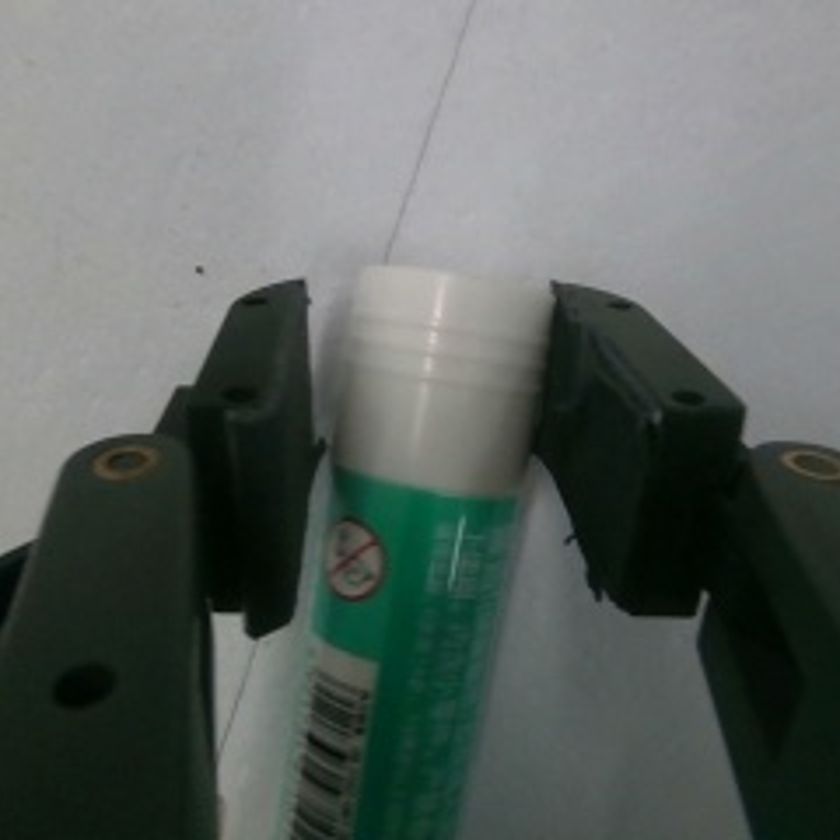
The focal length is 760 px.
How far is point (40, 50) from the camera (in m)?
0.12
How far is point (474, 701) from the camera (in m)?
0.10
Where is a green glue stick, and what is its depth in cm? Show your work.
Pixel: (446, 330)
Endpoints: (328, 549), (505, 573)
Apparent size = √((505 − 328)² + (573 − 549)²) = 179 px
Physical size ≈ 2.2 cm
Depth = focal length × physical size ÷ apparent size = 760 × 2.2 ÷ 179 = 9.3 cm
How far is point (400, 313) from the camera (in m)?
0.09
